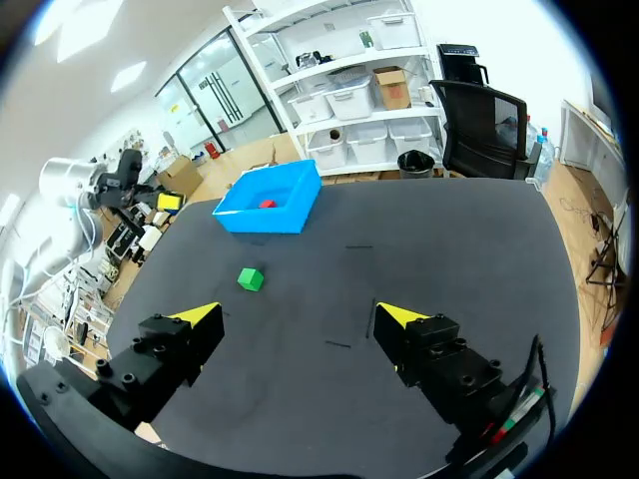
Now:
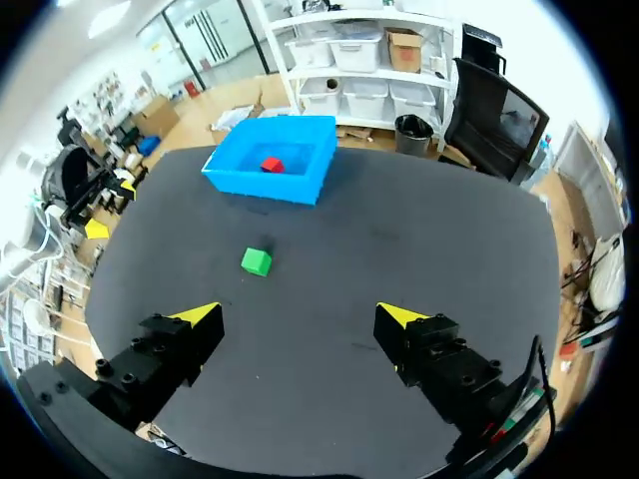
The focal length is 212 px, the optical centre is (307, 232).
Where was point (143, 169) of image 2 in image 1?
[169, 224]
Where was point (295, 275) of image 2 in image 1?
[281, 289]
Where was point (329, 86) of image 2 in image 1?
[333, 137]
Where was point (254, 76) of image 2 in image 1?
[268, 136]
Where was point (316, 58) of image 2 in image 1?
[316, 112]
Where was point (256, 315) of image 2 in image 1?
[247, 323]
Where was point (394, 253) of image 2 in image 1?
[368, 261]
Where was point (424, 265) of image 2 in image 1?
[397, 267]
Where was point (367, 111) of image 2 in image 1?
[372, 155]
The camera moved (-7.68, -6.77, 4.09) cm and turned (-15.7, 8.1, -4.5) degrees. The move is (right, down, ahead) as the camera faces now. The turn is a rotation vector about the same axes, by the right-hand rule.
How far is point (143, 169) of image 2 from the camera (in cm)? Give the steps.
Match in image 1: (169, 224)
Lens distortion: too large to triangulate
Estimated depth ≈ 174.3 cm
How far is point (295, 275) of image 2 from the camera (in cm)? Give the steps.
Match in image 1: (281, 289)
Lens distortion: small
With the camera's turn undone = (281, 289) rotated by (15.7, -8.1, 4.5) degrees = (249, 227)
Disparity in y = 227 - 275 = -48 px
Pixels from centre = 227 - 232 = -5 px
Depth = (focal length * move down - pixels from centre * move ahead) / disparity = (212 * (-6.77) - (-5) * 4.09) / (-48) = (-1435.24 - (-20.45)) / (-48) = -1414.79 / (-48) = 29.5 cm
